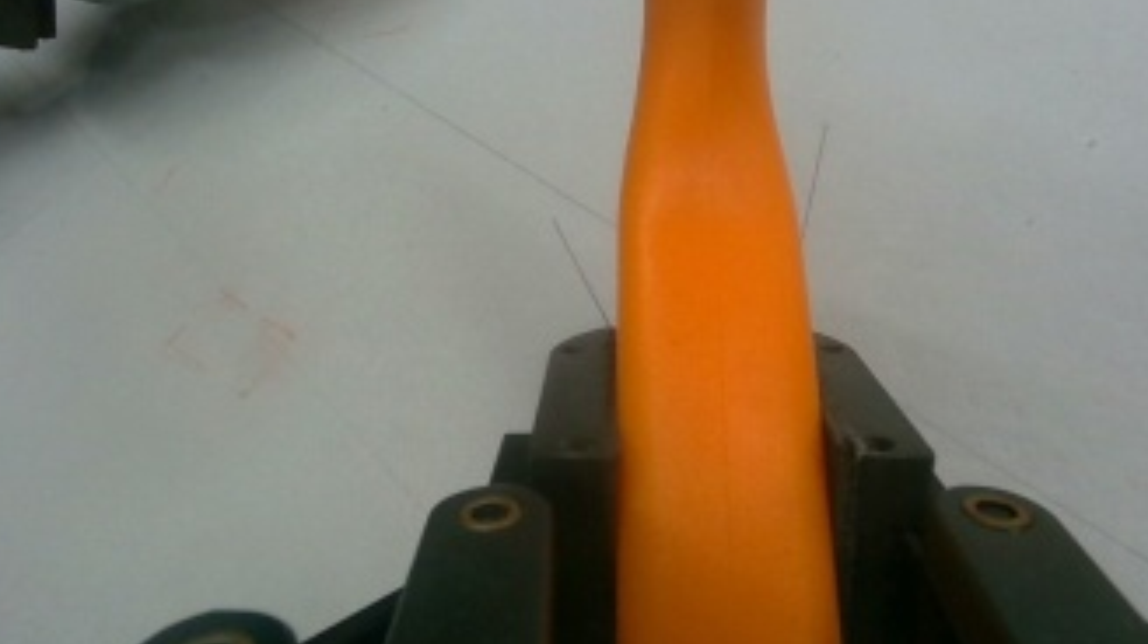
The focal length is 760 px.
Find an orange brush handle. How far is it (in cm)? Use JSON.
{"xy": [729, 638], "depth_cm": 7.2}
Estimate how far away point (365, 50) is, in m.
0.295
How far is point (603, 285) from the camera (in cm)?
21.1
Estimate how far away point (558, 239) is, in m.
0.223
